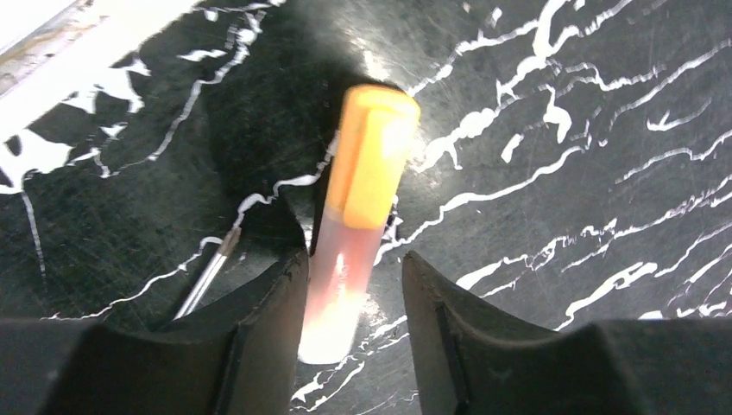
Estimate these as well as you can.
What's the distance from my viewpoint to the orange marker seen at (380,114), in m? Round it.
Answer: 0.11 meters
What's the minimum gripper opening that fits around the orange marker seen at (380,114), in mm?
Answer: 22 millimeters
